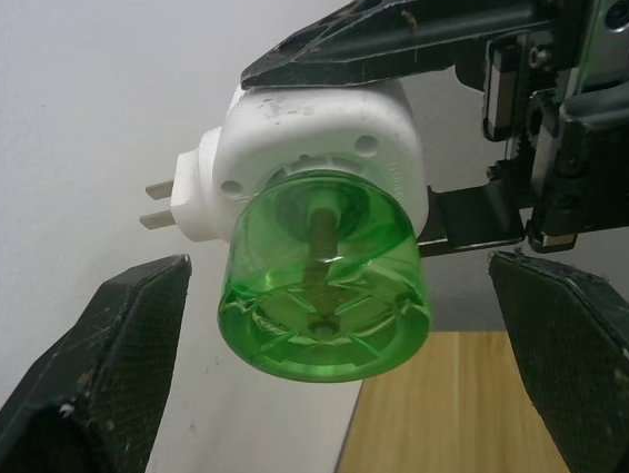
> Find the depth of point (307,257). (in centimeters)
~8.6 centimeters
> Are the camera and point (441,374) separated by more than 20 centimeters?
yes
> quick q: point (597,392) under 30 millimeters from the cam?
no
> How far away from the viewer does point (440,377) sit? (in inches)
~18.9 inches
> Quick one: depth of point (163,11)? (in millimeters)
~243 millimeters
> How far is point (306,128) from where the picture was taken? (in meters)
~0.097 meters
